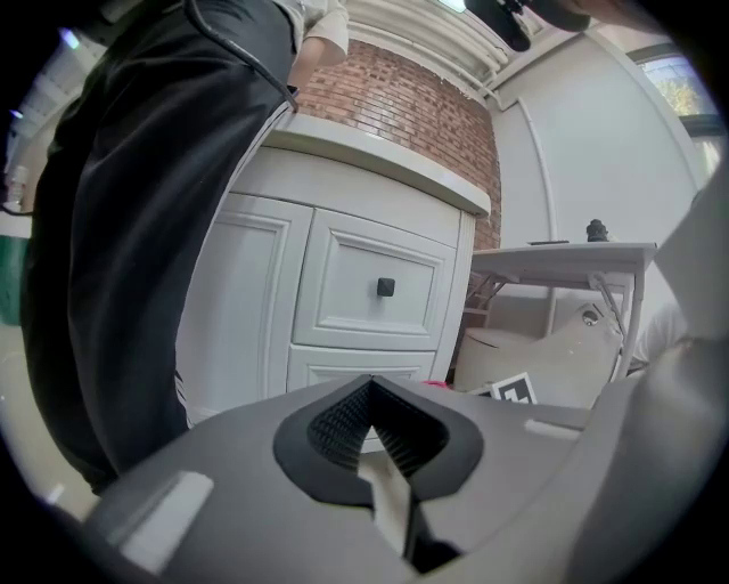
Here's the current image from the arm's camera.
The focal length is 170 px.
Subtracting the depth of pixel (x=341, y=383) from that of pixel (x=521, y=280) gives 62.6 centimetres.
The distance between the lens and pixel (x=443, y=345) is 35.3 centimetres.
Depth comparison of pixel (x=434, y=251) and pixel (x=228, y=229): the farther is pixel (x=434, y=251).
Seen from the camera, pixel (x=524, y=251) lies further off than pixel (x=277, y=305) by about 16.2 centimetres.
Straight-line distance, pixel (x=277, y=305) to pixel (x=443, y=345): 34.1 centimetres.
